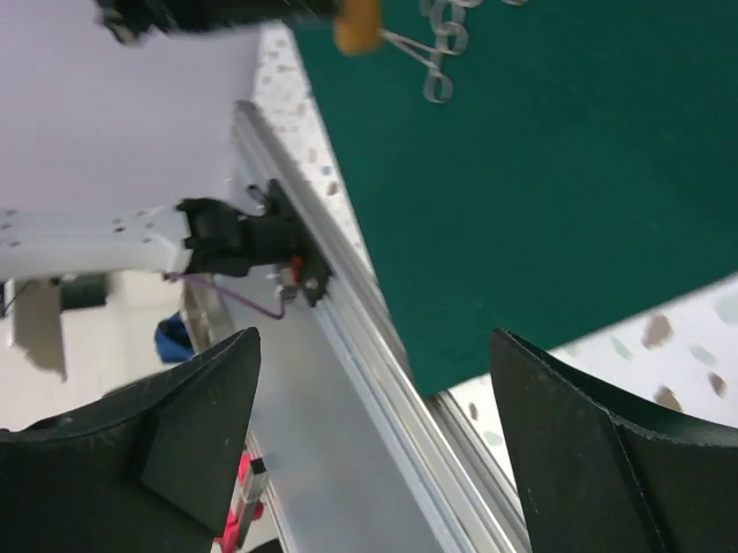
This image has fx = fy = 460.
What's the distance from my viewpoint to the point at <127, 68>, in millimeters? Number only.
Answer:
635
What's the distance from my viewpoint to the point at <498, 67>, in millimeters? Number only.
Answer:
302
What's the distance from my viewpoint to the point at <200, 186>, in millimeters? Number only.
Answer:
827
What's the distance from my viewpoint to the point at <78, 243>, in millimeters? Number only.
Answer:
431
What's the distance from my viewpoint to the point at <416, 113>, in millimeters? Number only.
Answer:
377
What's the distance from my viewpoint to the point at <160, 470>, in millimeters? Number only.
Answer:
81
